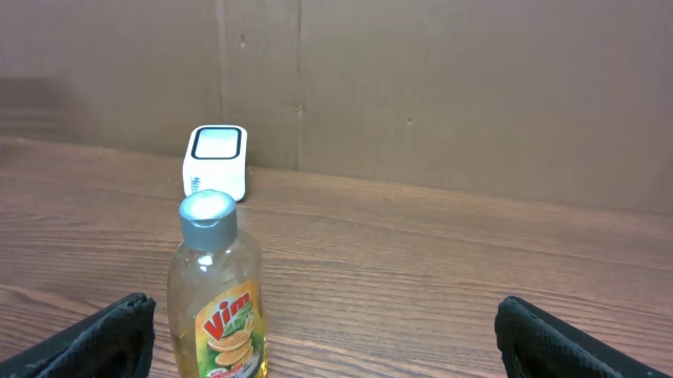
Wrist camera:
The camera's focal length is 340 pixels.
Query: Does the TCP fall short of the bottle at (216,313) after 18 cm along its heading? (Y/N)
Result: N
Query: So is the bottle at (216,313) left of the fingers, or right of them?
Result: Left
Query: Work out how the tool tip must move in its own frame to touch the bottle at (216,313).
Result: 7.1 cm to the left, 8.3 cm down and 8.3 cm forward
